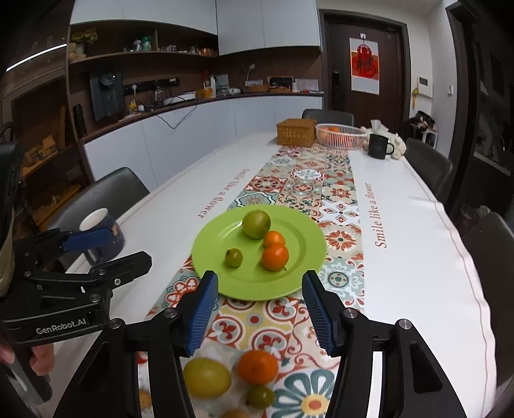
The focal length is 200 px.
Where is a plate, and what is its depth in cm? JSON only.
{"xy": [247, 282], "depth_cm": 27.2}
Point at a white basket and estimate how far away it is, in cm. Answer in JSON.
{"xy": [350, 137], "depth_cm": 73.8}
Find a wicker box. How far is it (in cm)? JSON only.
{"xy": [297, 132], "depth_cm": 78.7}
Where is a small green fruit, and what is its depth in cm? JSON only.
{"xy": [233, 257], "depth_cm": 28.1}
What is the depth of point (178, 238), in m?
0.37
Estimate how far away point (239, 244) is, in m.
0.34
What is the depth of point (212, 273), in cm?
11.6
